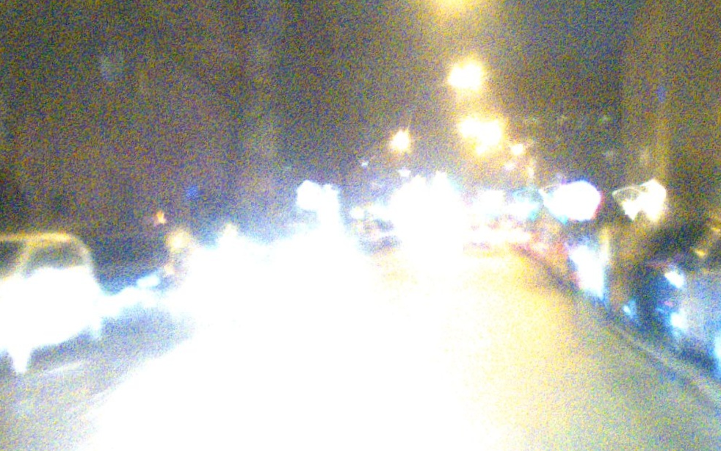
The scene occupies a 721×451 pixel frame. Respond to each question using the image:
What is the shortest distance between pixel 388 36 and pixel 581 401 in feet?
136

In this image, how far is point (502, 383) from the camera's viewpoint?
1156cm

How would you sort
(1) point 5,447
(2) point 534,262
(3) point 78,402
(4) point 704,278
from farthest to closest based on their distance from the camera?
(2) point 534,262 → (4) point 704,278 → (3) point 78,402 → (1) point 5,447

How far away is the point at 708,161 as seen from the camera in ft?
205

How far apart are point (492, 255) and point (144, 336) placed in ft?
121

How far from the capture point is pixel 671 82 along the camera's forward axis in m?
63.0

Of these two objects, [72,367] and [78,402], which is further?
[72,367]

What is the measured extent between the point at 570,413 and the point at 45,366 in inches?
252

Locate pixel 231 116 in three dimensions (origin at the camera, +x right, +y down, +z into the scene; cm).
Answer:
(-539, -437, 5102)

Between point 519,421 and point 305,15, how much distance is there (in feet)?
140

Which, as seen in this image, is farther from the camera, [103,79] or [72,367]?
[103,79]

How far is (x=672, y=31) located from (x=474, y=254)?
18613mm

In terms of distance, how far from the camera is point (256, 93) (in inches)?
2009

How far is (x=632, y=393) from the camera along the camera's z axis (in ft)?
35.6

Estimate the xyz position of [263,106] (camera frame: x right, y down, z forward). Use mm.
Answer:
(-4080, -4859, 51459)

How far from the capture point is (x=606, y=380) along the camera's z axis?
12106 mm

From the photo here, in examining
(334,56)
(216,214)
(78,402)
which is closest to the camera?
(78,402)

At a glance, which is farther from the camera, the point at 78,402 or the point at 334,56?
the point at 334,56

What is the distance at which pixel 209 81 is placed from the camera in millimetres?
46807

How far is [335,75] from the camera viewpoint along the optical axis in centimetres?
4900

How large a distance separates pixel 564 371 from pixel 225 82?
3548 cm

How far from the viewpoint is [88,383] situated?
11.4 meters

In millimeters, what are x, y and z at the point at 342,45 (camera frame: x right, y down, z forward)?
(-757, -7369, 51516)
